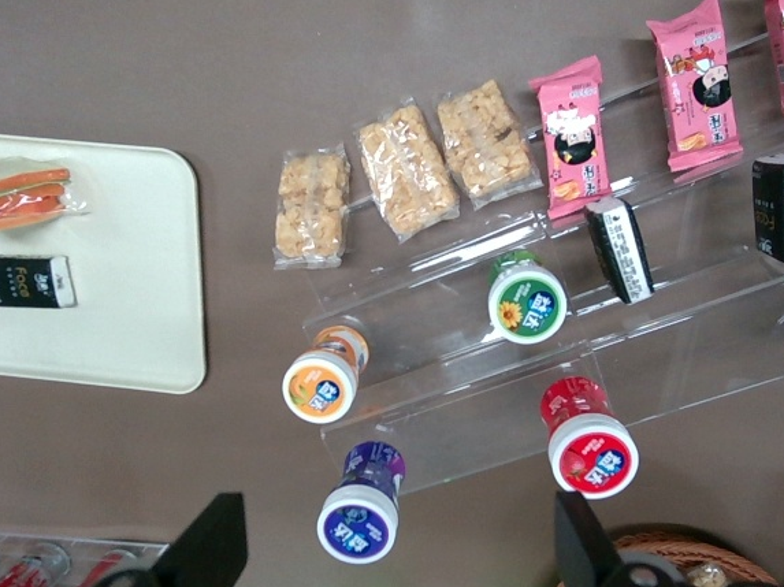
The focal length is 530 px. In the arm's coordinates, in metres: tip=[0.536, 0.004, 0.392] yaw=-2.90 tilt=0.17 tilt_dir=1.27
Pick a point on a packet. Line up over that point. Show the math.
Packet: at (693, 47)
Going straight down, the gripper lands at: (464, 260)
Gap right in the image ≈ 0.185 m
Gap up in the image ≈ 0.180 m
Image right, in the arm's axes = (cos(yaw), sin(yaw)) = (cos(-2.90), sin(-2.90)) = (-0.971, -0.239)
Image up, in the arm's axes = (-sin(yaw), cos(yaw)) = (0.239, -0.971)
Move = gap right * image right + gap up * image up = 0.185 * (-0.971, -0.239) + 0.180 * (0.239, -0.971) = (-0.137, -0.219) m
Goal = tip + move = (0.536, 0.004) + (-0.137, -0.219) = (0.399, -0.215) m
Length of the move = sqrt((-0.137)^2 + (-0.219)^2) = 0.258 m
Lined up before the move (within 0.02 m)? 0.258 >= 0.02, so no
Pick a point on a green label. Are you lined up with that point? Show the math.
Green label: at (528, 308)
Going straight down, the gripper lands at: (464, 260)
Gap right in the image ≈ 0.053 m
Gap up in the image ≈ -0.005 m
Image right, in the arm's axes = (cos(yaw), sin(yaw)) = (cos(-2.90), sin(-2.90)) = (-0.971, -0.239)
Image up, in the arm's axes = (-sin(yaw), cos(yaw)) = (0.239, -0.971)
Move = gap right * image right + gap up * image up = 0.053 * (-0.971, -0.239) + (-0.005) * (0.239, -0.971) = (-0.053, -0.008) m
Goal = tip + move = (0.536, 0.004) + (-0.053, -0.008) = (0.483, -0.004) m
Length of the move = sqrt((-0.053)^2 + (-0.008)^2) = 0.054 m
Lined up (within 0.02 m)? 0.054 >= 0.02, so no
